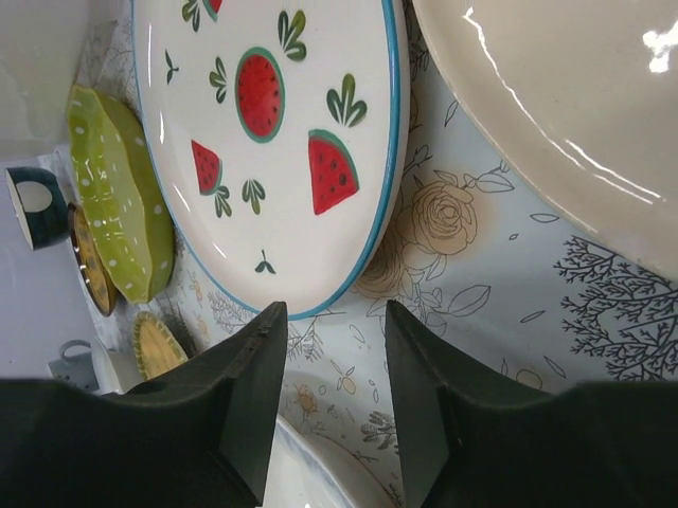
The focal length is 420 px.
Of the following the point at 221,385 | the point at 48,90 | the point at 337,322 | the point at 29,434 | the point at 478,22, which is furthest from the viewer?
the point at 48,90

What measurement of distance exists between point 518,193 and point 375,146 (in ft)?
0.162

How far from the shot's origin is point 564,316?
12.2 cm

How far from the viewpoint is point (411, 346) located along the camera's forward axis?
10.0 cm

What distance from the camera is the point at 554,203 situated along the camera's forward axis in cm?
10.3

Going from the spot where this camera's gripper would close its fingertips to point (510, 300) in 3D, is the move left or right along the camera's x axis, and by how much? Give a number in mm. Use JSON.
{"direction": "right", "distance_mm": 56}

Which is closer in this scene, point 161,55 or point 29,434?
point 29,434

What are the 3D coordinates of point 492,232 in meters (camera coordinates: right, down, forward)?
(0.049, -0.008, 0.132)

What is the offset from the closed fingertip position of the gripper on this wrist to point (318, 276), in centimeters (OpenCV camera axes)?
(-0.8, -1.1, 3.6)

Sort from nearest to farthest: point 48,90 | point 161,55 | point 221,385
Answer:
point 221,385, point 161,55, point 48,90

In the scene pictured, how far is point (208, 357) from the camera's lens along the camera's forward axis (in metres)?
0.094

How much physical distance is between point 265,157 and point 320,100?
0.049 meters

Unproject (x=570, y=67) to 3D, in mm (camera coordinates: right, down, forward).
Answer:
(55, -45, 98)

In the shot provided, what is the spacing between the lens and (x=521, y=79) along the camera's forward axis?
10.5 centimetres

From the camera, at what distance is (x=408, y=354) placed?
9.7 centimetres

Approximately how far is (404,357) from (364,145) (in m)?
0.079

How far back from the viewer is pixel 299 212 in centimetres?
18.9

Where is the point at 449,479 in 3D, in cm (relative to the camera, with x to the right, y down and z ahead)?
(1.7, 3.5, 6.5)

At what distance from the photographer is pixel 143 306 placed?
1.497 ft

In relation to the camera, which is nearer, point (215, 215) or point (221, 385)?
point (221, 385)

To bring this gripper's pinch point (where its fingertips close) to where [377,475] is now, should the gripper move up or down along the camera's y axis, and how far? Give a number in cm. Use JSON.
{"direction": "down", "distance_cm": 9.4}

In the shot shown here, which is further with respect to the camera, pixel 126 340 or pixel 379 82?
pixel 126 340

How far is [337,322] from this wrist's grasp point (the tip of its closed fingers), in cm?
5.6

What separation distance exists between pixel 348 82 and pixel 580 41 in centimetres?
7.4

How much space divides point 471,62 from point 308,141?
0.078 metres

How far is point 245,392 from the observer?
83 mm

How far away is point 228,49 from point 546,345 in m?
0.186
